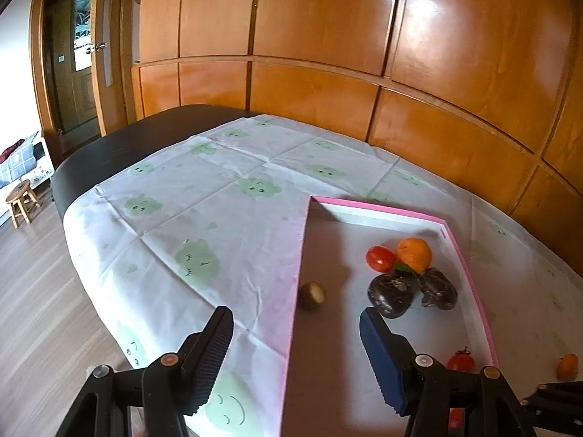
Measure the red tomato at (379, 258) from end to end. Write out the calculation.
Real span ~ 2.5 cm
Edge pixels: (374, 270), (385, 247)
Span in the image = sqrt((385 - 374)**2 + (270 - 247)**2) = 25 px
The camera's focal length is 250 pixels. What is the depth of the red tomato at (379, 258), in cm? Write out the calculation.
Distance = focal length * real span / span in the image = 250 * 2.5 / 25 = 25.0 cm
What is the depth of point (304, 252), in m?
0.26
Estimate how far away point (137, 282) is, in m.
0.21
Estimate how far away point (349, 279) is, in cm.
24.0
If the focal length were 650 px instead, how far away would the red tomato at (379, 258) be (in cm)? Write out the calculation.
Distance = focal length * real span / span in the image = 650 * 2.5 / 25 = 65.0 cm
